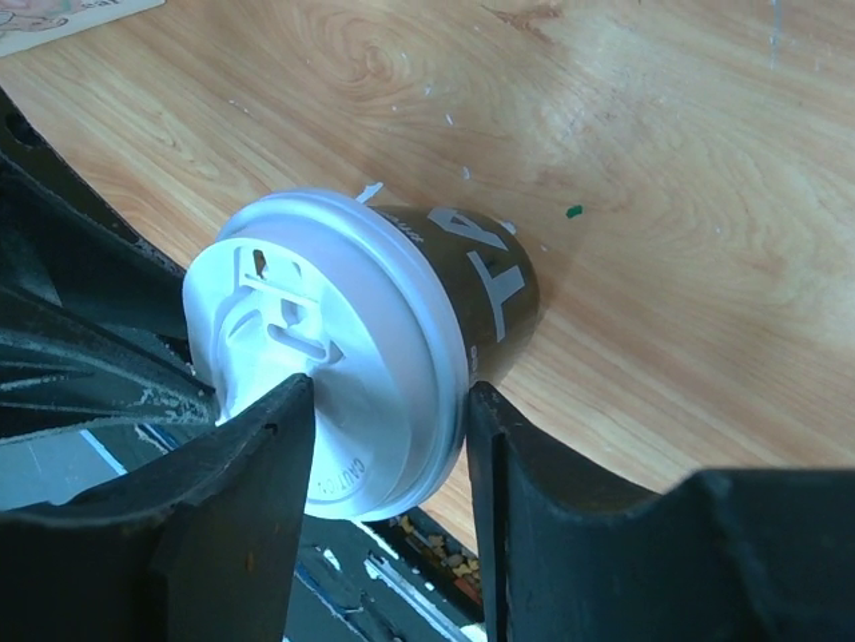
Which way is the cup at (493, 281) from the gripper, left or right?
Right.

Ignoring left-right and up-down, how far ahead of the fingers along the gripper's pointing direction is the cup at (493, 281)? No need to be exact.
Roughly 0.04 metres.

